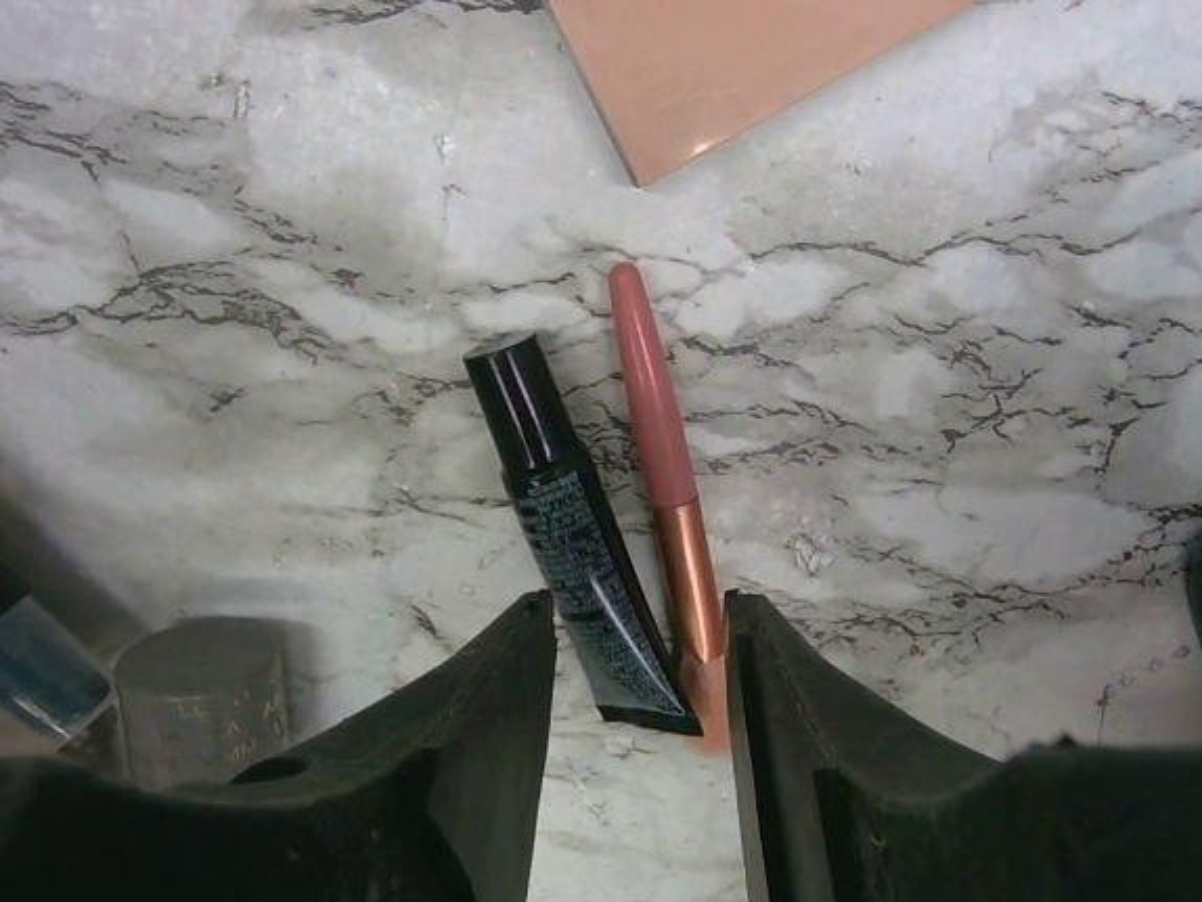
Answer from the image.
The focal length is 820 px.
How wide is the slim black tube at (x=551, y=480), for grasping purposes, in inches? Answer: Just about 0.7 in.
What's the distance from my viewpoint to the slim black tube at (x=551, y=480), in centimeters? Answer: Maybe 16.2 cm.
